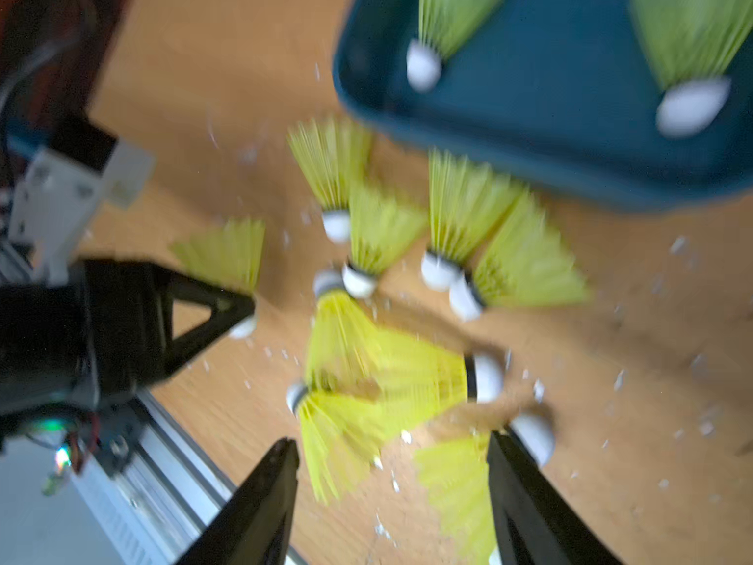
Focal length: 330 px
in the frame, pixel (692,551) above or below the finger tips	below
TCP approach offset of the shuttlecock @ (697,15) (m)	0.146
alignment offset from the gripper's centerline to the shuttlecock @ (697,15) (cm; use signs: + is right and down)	(16.3, -12.1)
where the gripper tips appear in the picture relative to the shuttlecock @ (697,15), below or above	below
